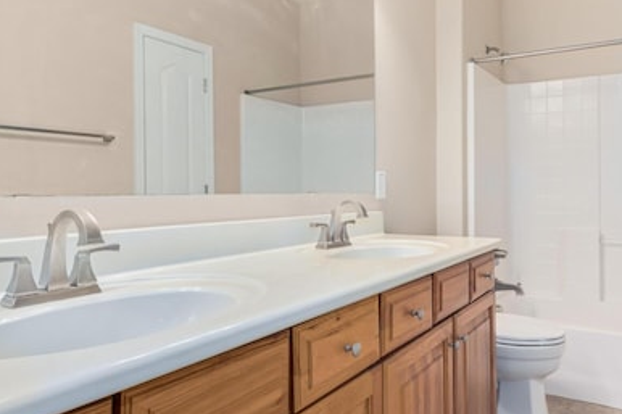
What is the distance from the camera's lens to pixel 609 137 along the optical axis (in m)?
2.71

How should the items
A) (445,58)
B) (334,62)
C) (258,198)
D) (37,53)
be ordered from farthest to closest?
(445,58) > (334,62) > (258,198) > (37,53)

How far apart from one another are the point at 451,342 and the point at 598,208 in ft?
6.49

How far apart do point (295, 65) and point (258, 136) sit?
0.33 metres

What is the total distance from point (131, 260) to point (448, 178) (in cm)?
176

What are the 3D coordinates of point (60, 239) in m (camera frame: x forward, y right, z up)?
(0.95, -0.44, -0.06)

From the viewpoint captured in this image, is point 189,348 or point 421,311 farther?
point 421,311

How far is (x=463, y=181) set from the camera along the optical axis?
2.48 metres

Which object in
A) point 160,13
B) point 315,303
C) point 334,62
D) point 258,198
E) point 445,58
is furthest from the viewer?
point 445,58

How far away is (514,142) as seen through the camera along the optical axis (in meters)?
3.03

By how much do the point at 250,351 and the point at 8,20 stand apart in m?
0.81

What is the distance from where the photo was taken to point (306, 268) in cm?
119

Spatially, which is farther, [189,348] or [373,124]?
[373,124]

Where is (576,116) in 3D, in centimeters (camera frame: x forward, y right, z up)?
(282, 164, 56)

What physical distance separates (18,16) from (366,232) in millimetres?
1317

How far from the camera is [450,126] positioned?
2496mm

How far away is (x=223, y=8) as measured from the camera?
148cm

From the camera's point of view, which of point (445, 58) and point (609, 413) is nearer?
point (609, 413)

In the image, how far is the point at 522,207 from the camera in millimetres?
2993

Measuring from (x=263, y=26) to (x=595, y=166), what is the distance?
2.22m

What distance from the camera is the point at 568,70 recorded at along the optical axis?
9.48 feet

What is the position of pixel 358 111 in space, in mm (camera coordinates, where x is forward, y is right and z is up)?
(1970, 200, 386)

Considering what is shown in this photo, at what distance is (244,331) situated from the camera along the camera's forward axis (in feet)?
2.31
